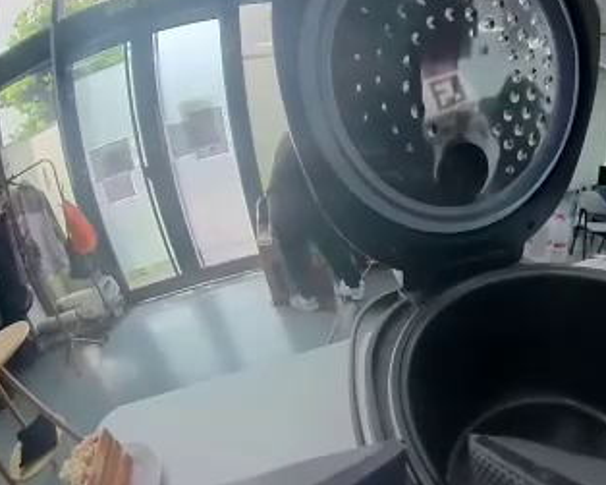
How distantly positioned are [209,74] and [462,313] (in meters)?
3.024

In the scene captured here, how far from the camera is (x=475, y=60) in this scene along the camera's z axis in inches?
6.75

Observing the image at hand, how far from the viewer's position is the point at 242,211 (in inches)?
116.96

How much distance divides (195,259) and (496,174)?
3.067 metres

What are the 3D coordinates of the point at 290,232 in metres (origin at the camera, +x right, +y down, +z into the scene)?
(-0.079, -0.060, 1.913)

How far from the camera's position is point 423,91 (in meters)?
0.179

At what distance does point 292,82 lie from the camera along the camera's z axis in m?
0.160

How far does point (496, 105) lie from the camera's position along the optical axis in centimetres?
18.5

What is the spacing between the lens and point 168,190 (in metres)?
2.823

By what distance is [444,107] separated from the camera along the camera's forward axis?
18.3 cm

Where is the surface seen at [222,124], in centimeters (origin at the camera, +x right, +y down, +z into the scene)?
(-74.3, -102.9, 272.6)

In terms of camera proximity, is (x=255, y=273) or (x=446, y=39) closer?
(x=446, y=39)

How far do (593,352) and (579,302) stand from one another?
4.4 centimetres

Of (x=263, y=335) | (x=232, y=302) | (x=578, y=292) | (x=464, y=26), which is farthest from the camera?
(x=232, y=302)

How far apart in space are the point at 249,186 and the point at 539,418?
289.0 cm

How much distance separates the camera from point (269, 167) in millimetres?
2852

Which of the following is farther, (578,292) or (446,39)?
(446,39)

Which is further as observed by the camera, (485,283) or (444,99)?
(444,99)

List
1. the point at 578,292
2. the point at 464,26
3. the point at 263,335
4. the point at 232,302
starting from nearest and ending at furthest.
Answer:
the point at 578,292, the point at 464,26, the point at 263,335, the point at 232,302

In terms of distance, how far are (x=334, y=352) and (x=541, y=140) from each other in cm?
42.3

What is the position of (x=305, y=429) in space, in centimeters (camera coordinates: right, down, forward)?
(-1.2, 22.7, 32.8)

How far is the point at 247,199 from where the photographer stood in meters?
2.917

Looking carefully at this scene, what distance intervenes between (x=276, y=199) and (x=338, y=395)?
5.138 ft
